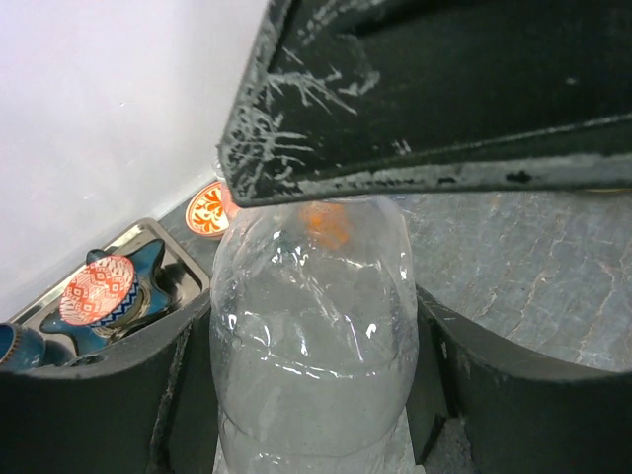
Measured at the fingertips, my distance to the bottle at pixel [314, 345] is 65 mm.
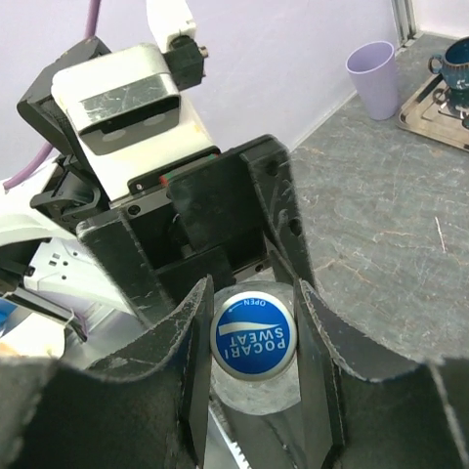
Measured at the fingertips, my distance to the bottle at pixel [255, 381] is 37 mm.
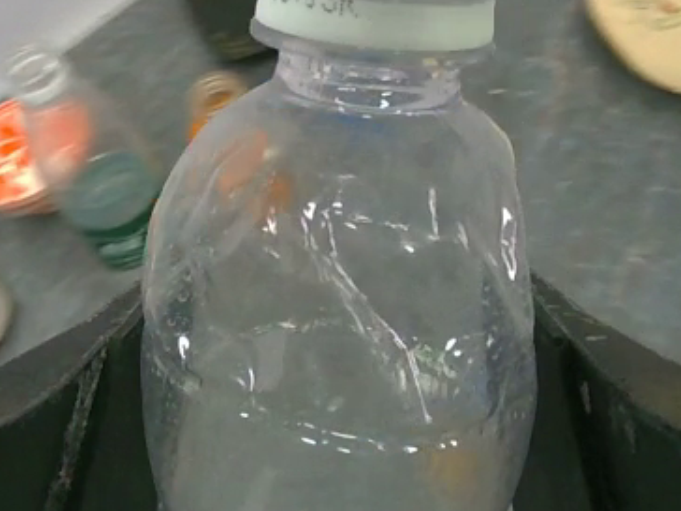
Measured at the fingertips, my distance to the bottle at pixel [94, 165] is 316 mm.
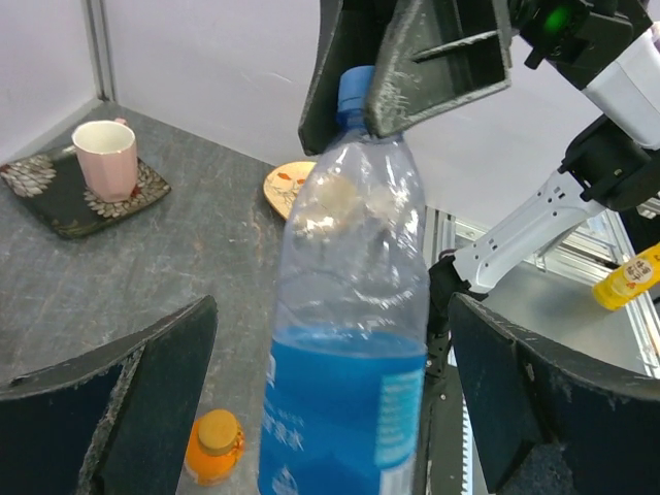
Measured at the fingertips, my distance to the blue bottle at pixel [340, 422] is 43 mm.
